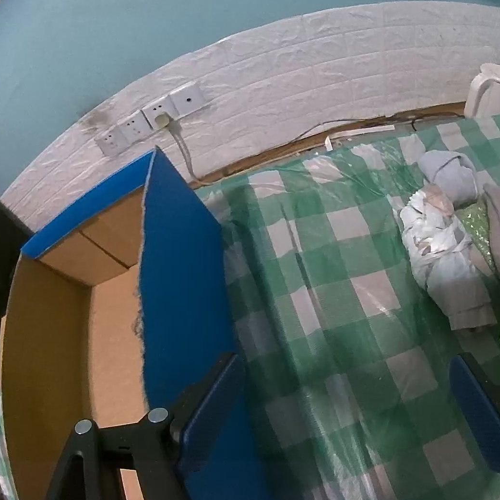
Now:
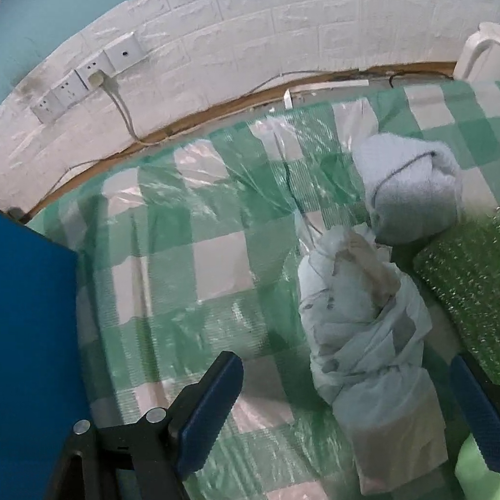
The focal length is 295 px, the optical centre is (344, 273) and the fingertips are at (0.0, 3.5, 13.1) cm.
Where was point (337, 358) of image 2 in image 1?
[430, 243]
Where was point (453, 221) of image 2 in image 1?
[474, 194]
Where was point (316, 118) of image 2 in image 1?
[390, 146]
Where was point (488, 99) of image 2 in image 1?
[488, 129]
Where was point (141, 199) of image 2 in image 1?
[283, 188]
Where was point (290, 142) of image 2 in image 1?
[378, 159]
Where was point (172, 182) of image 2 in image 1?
[305, 179]
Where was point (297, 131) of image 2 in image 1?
[380, 153]
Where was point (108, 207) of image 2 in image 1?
[255, 192]
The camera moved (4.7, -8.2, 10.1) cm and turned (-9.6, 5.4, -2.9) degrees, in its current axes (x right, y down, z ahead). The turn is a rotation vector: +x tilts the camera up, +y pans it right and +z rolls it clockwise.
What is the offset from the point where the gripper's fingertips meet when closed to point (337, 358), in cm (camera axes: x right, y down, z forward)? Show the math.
Match in image 1: (430, 243)
Lens distortion: small
Corrected for the turn = (430, 243) rotated by (9.6, -5.4, 2.9) degrees = (405, 197)
Parallax in y = 197 − 358 = -161 px
Pixels from centre = 197 − 273 = -76 px
Depth = (focal length × move down − pixels from centre × move ahead) ÷ parallax = (295 × (-8.2) − (-76) × 10.1) ÷ (-161) = (-2419 − (-767.6)) ÷ (-161) = -1651.4 ÷ (-161) = 10.3 cm
Right of the camera = (x − centre x) × depth ÷ focal length = (337 − 344) × 10.3 ÷ 295 = -0.2 cm
Down from the camera = (y − centre y) × depth ÷ focal length = (358 − 273) × 10.3 ÷ 295 = 3.0 cm
Offset = (right, down, depth) − fingertips = (-0.2, 3.0, 10.3) − (0.0, 3.5, 13.1) = (-0.2, -0.5, -2.8) cm
Is that point where the fingertips would close? maybe
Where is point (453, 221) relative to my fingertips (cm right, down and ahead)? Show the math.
Match in image 1: (474, 194)
Lens distortion: too large to triangulate
Estimated depth ≈ 14.3 cm
Right of the camera ≈ 5.6 cm
Down from the camera ≈ -2.7 cm
Offset = (right, down, depth) − fingertips = (5.6, -2.7, 14.3) − (0.0, 3.5, 13.1) = (5.6, -6.2, 1.2) cm
Is that point where the fingertips would close? no
